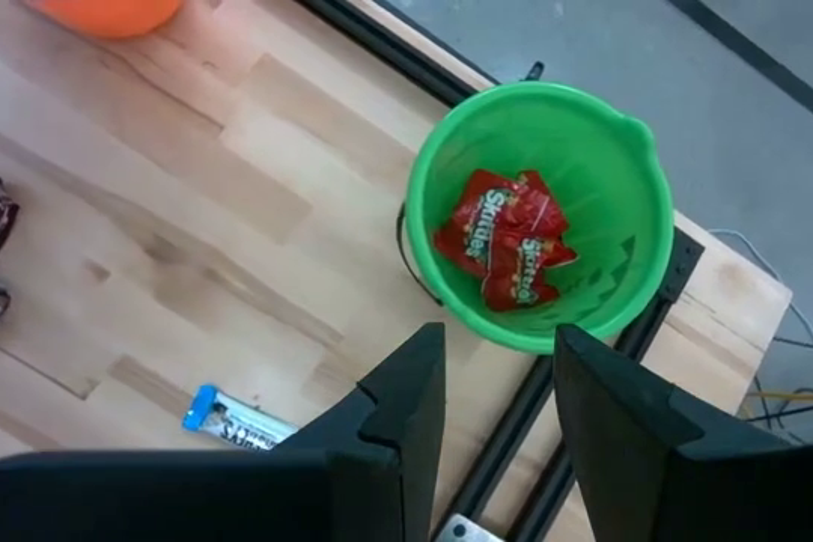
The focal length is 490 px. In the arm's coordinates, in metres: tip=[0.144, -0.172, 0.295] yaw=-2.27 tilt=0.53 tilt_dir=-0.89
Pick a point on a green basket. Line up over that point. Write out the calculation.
Green basket: pixel (589, 301)
Spot straight below the gripper: (436, 346)
Gap right in the picture ~ 0.101 m
Gap up in the picture ~ 0.031 m
Picture right, in the arm's axes = (cos(yaw), sin(yaw)) = (cos(-2.27), sin(-2.27)) = (-0.644, -0.765)
Picture up, in the arm's axes = (-sin(yaw), cos(yaw)) = (0.765, -0.644)
Move = gap right * picture right + gap up * picture up = 0.101 * (-0.644, -0.765) + 0.031 * (0.765, -0.644) = (-0.041, -0.097) m
Goal = tip + move = (0.144, -0.172) + (-0.041, -0.097) = (0.103, -0.269) m
Length of the move = sqrt((-0.041)**2 + (-0.097)**2) = 0.105 m
Lined up before the move (within 0.02 m)? 0.105 >= 0.02, so no
